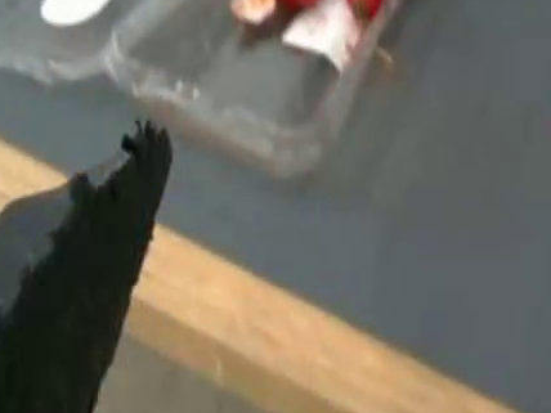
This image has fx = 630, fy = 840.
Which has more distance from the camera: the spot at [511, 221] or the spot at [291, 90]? spot at [291, 90]
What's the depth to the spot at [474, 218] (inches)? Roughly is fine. 10
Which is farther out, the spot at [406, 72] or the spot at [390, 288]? spot at [406, 72]
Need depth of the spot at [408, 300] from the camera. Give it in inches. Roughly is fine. 9
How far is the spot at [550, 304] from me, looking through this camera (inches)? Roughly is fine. 9
